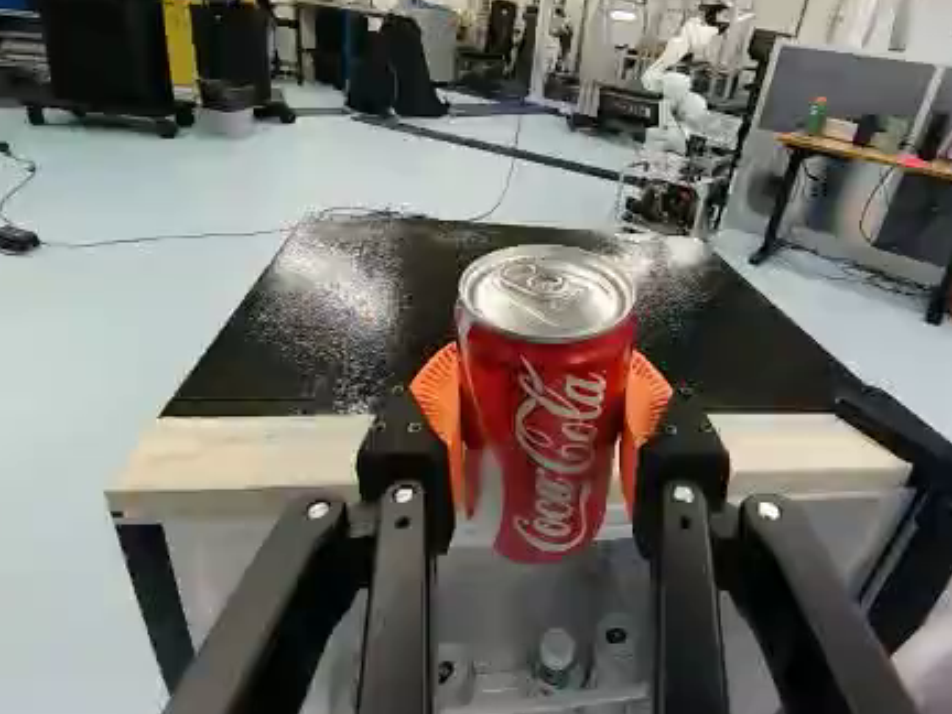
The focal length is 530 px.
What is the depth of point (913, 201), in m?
2.96
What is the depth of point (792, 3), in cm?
672.6
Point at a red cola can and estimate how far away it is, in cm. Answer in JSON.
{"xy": [543, 309], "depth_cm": 16.4}
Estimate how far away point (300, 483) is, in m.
0.27
